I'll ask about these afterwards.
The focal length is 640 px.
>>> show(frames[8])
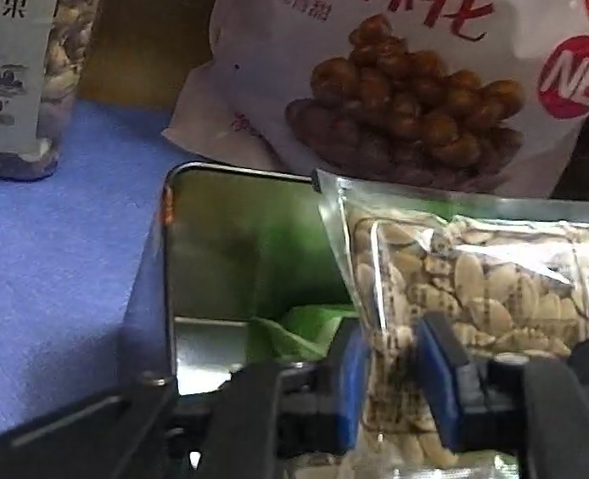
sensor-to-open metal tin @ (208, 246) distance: 20.7 centimetres
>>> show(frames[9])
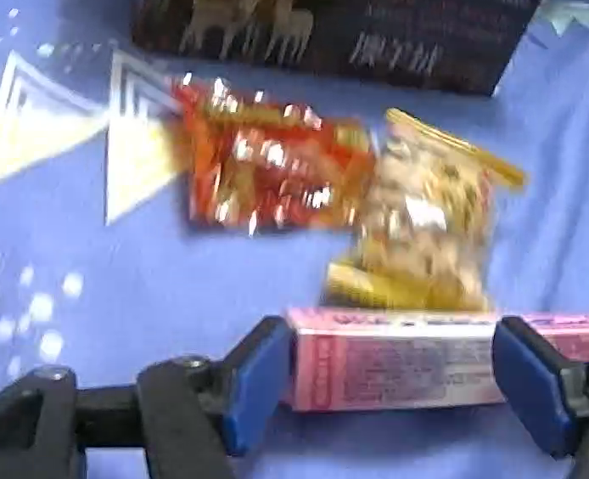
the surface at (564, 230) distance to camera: 25.9 centimetres
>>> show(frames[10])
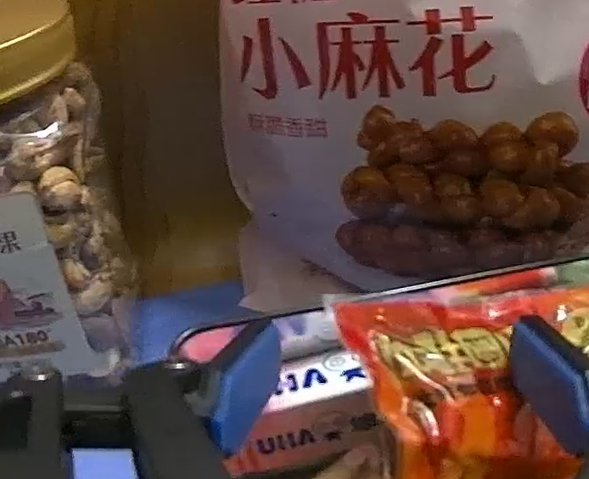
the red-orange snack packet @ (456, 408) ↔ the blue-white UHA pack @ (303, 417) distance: 4.6 centimetres
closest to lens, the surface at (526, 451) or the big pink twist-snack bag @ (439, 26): the surface at (526, 451)
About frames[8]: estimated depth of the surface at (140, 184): 28.3 centimetres
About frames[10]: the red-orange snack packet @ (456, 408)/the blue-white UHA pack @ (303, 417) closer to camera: the red-orange snack packet
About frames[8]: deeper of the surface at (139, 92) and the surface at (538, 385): the surface at (139, 92)
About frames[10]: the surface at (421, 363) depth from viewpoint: 15.5 centimetres
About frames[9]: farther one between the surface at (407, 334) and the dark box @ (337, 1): the dark box @ (337, 1)
